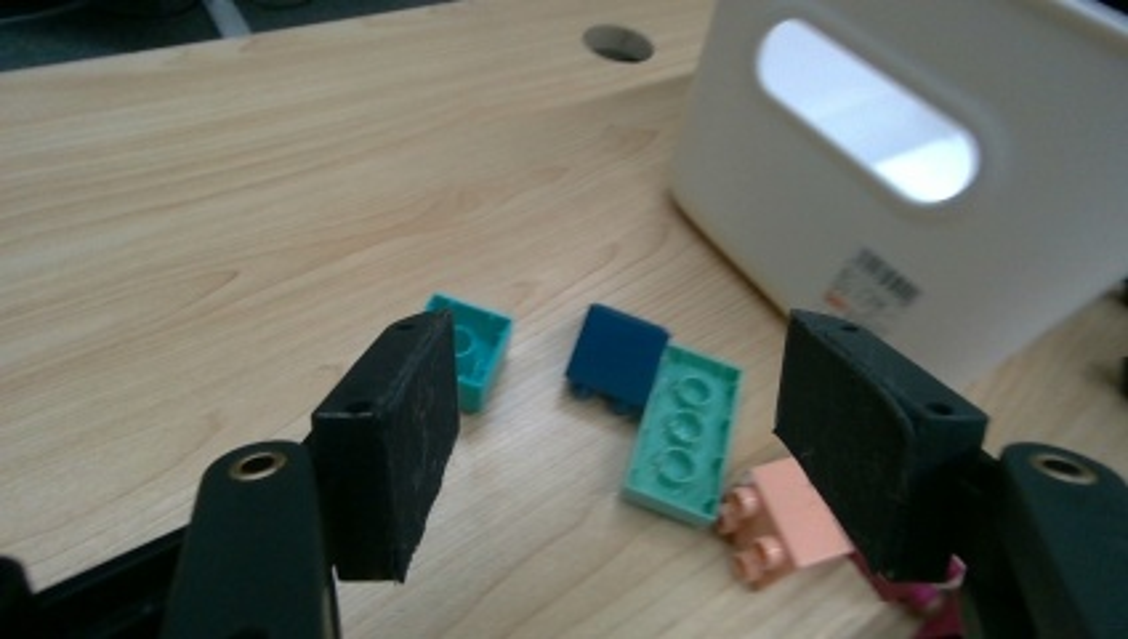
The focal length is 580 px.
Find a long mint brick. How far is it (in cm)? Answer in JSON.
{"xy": [682, 432], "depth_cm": 21.2}
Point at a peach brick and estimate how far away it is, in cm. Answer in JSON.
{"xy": [778, 517], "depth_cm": 17.3}
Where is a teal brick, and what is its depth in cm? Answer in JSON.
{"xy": [472, 350], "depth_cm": 20.4}
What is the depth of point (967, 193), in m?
0.167
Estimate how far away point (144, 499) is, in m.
0.179
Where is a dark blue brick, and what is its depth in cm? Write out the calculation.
Position in the image: (615, 355)
Edges: (601, 397), (631, 314)
Size in pixels = √((631 − 601)² + (397 − 314)²) = 88 px
Actual size ≈ 3.2 cm
Depth = focal length × actual size ÷ size in pixels = 580 × 3.2 ÷ 88 = 21.1 cm
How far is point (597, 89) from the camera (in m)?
0.355
